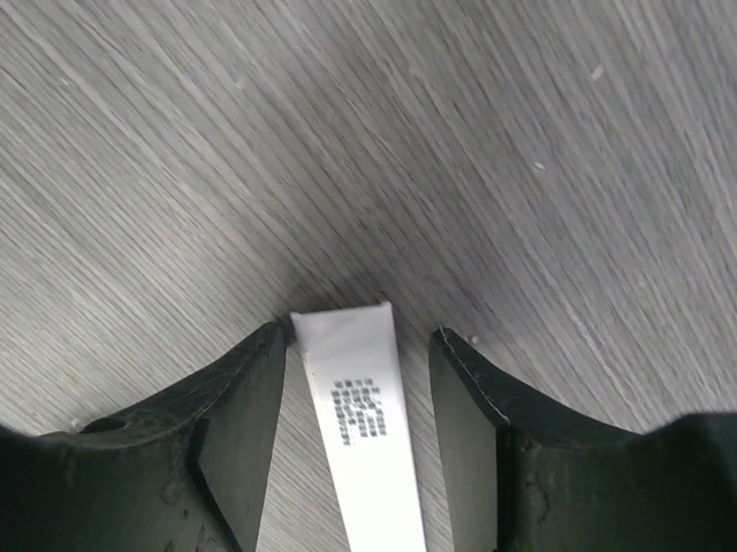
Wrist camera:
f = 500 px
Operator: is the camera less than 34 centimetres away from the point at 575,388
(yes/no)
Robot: Yes
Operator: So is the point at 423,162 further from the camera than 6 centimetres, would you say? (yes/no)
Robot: Yes
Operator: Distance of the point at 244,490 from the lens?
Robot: 10 centimetres
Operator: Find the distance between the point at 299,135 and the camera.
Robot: 13 centimetres
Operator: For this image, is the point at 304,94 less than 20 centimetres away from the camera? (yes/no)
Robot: Yes
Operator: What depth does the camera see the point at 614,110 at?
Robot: 12 centimetres
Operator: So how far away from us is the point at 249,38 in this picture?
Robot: 12 centimetres
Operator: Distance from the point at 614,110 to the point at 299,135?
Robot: 8 centimetres
